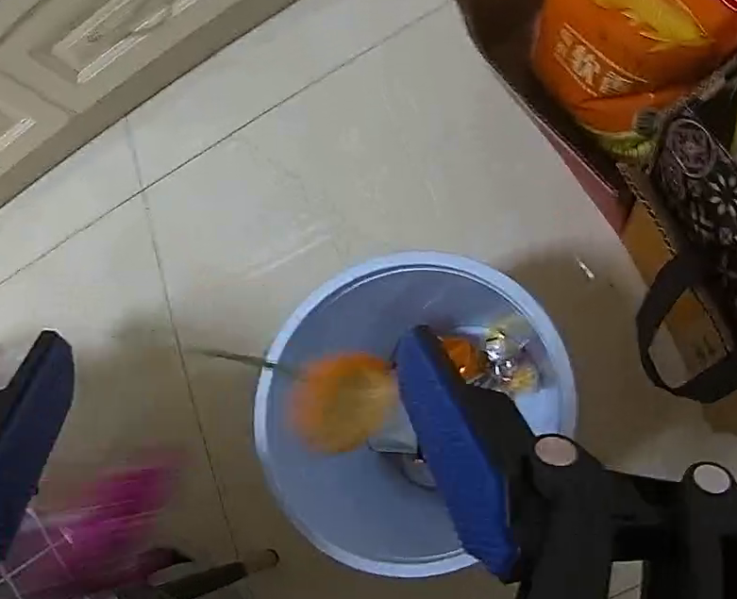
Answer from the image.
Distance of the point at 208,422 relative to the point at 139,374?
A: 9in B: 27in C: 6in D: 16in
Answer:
C
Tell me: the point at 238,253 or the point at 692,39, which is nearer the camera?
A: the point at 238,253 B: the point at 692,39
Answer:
B
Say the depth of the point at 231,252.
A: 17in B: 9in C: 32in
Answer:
C
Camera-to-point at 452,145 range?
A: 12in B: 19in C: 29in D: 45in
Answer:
C
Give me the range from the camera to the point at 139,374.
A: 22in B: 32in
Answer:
B
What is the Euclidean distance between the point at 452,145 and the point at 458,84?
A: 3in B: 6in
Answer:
A
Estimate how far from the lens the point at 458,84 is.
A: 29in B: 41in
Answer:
A
